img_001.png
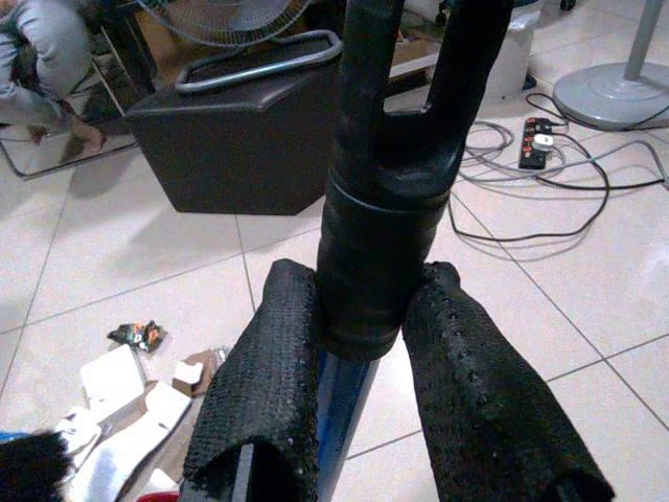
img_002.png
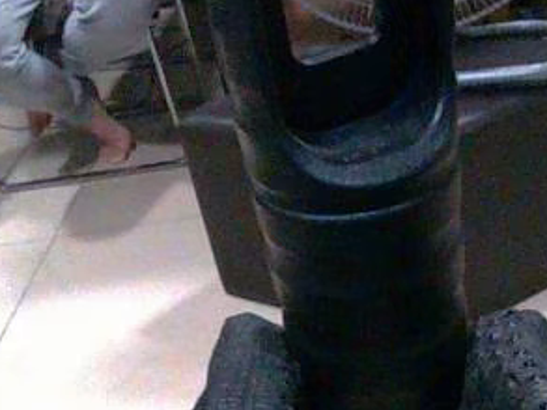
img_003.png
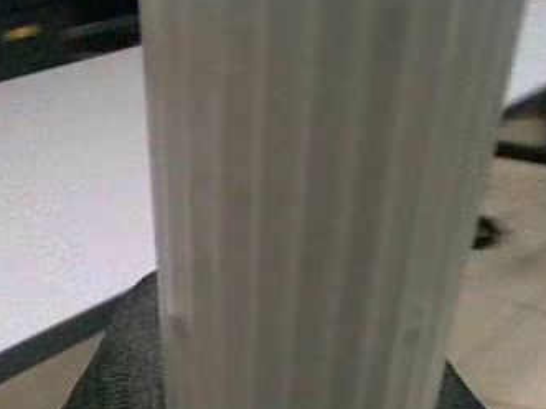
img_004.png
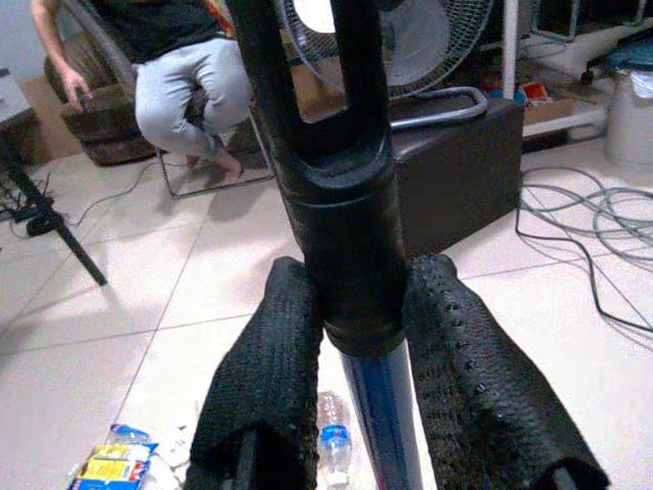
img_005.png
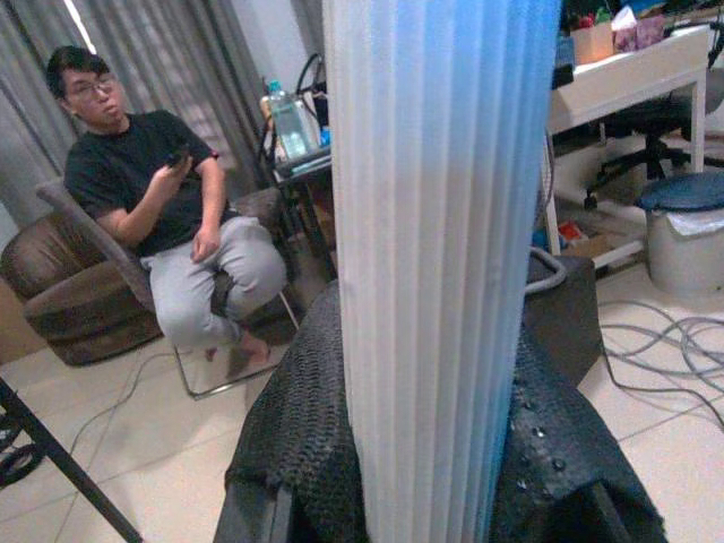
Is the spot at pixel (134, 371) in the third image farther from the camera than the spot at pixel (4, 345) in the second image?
no

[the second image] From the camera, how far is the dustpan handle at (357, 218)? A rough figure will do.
76 millimetres

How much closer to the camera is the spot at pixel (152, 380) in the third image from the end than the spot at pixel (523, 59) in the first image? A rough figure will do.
1127 millimetres

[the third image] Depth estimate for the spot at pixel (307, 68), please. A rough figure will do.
52 millimetres

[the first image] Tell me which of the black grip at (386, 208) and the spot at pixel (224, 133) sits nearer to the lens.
the black grip at (386, 208)

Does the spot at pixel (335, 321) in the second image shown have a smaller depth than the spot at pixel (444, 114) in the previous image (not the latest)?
yes

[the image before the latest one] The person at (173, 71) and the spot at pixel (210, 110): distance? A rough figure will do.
182 millimetres

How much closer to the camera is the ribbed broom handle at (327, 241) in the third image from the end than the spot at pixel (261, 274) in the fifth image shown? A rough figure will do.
1234 millimetres

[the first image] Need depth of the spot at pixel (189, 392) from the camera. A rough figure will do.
742 millimetres

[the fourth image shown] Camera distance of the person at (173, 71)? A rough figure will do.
1369 millimetres

